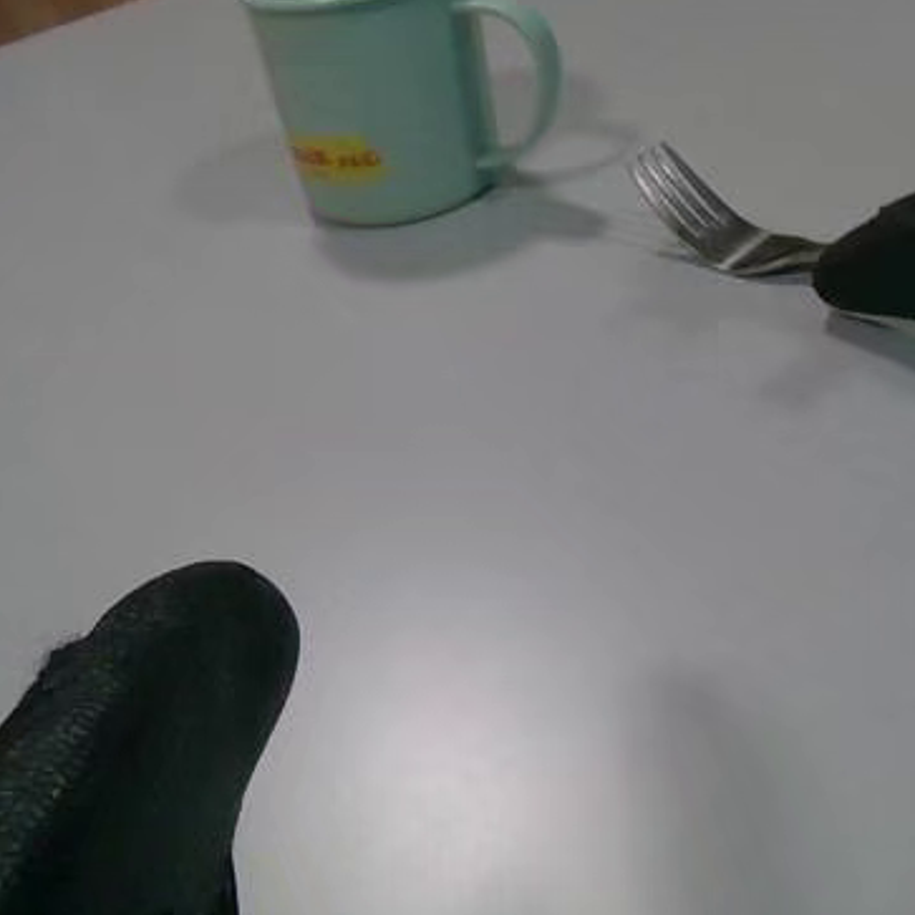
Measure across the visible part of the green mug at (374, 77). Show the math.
Actual size ≈ 9.3 cm
Endpoints: (278, 109), (546, 21)
Apparent size = √((546 - 278)² + (109 - 21)²) = 282 px
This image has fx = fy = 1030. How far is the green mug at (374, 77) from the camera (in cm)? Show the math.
Distance = focal length · actual size / apparent size = 1030 · 9.3 / 282 = 34.0 cm
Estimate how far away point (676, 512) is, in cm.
23.9
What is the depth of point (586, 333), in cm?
29.7
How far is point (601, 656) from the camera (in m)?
0.21
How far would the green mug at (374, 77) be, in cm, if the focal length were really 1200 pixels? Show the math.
Distance = focal length · actual size / apparent size = 1200 · 9.3 / 282 = 39.6 cm
